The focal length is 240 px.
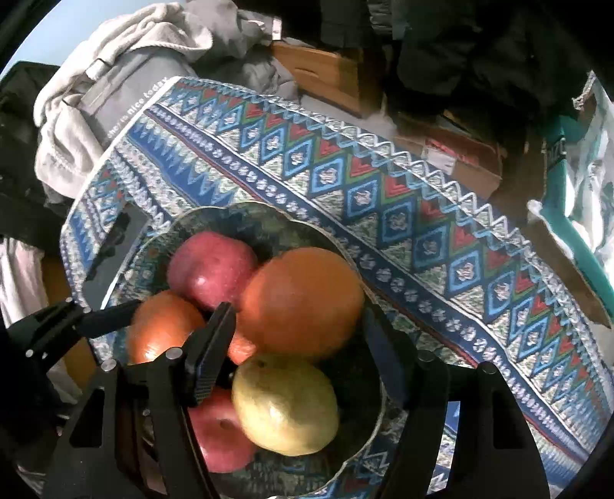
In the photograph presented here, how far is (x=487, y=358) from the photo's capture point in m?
0.12

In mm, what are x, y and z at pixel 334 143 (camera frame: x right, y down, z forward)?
(35, -97, 203)

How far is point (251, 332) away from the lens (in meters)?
0.12

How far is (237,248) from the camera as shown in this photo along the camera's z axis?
0.17 metres

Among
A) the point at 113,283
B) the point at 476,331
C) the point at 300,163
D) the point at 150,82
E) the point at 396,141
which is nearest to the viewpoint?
the point at 476,331

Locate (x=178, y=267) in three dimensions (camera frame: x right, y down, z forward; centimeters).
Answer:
(-8.9, 1.4, 16.1)

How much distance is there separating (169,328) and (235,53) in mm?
691

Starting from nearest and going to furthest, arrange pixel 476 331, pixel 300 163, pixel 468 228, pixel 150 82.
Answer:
pixel 476 331, pixel 468 228, pixel 300 163, pixel 150 82

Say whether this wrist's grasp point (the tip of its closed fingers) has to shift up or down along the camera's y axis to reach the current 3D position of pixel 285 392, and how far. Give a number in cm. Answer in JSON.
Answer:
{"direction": "down", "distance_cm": 3.8}

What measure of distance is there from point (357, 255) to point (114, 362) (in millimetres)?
176

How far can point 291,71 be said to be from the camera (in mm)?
618

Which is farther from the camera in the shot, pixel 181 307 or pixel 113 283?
pixel 113 283

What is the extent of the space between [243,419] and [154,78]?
52.1 cm

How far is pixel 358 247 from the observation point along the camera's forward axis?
0.19m

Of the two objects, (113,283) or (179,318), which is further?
(113,283)

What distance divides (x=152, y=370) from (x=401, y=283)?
0.17 metres

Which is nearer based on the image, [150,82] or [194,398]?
[194,398]

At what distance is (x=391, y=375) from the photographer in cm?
7.3

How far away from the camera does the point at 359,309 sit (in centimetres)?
11.1

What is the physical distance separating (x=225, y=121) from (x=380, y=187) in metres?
0.20

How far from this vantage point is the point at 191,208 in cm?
25.1

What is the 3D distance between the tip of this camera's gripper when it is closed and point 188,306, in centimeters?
7.1

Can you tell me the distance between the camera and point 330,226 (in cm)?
19.6

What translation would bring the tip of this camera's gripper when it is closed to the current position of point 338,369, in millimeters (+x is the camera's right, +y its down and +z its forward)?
(26, 42, 10)

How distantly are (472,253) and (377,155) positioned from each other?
4.61 inches

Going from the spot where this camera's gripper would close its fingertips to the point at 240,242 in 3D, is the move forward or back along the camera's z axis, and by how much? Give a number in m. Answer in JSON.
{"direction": "forward", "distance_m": 0.044}

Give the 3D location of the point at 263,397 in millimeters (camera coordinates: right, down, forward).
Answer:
(-17, 78, 105)
